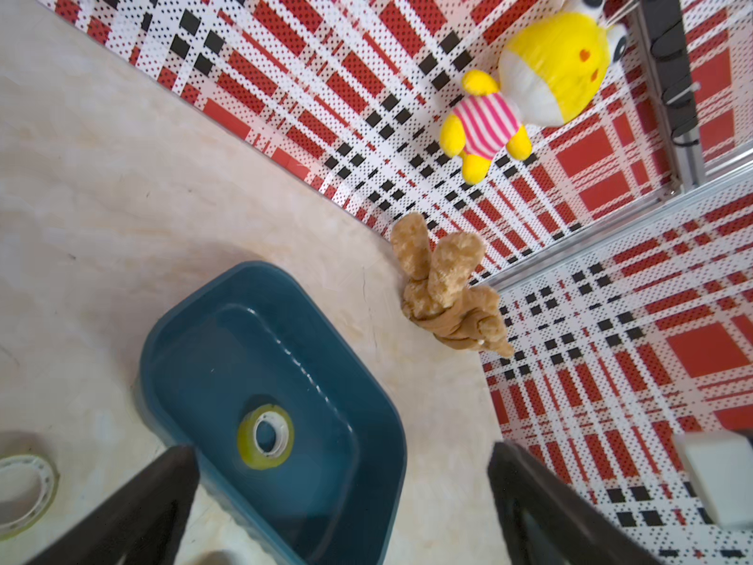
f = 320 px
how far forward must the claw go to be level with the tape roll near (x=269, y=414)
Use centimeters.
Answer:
The remaining forward travel before the fingers are even with the tape roll near (x=269, y=414) is 14.8 cm.
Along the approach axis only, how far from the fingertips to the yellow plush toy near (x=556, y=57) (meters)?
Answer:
The axial distance from the jaws to the yellow plush toy near (x=556, y=57) is 0.342 m.
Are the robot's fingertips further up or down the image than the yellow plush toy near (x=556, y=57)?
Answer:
In the image, the robot's fingertips appear further down.
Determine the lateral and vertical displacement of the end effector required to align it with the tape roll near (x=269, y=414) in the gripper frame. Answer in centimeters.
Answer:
The in-plane displacement from the gripper axis to the tape roll near (x=269, y=414) amounts to 6.5 cm to the left and 14.9 cm down.
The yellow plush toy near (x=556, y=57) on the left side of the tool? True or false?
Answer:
False
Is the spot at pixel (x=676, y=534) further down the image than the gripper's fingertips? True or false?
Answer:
True.
